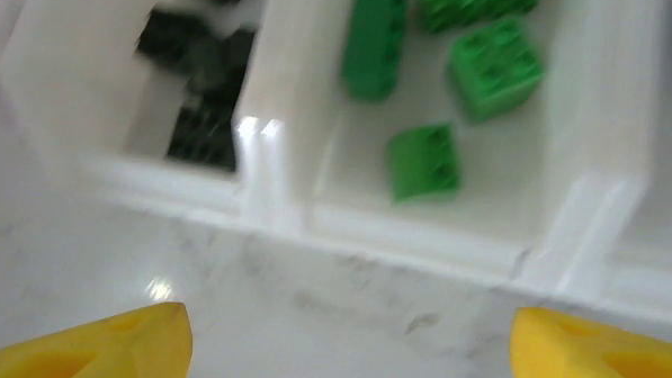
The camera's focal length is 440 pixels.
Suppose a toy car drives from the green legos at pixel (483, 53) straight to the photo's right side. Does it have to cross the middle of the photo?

No

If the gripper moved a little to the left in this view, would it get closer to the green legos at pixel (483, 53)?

No

